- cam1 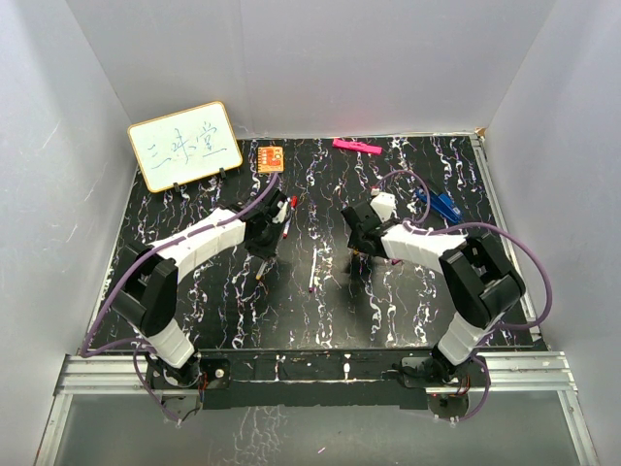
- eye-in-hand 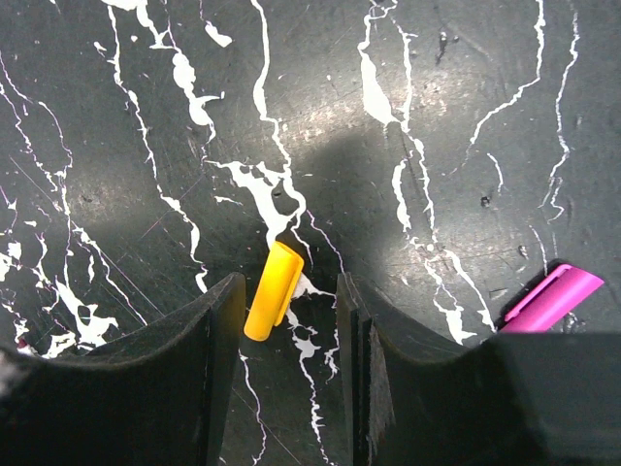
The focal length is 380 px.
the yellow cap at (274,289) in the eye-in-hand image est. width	15 millimeters
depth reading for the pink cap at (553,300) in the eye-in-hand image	147 millimeters
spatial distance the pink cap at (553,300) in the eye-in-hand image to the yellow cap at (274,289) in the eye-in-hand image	110 millimeters
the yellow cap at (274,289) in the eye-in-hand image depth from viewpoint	154 millimeters
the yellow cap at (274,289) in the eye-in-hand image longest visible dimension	41 millimeters
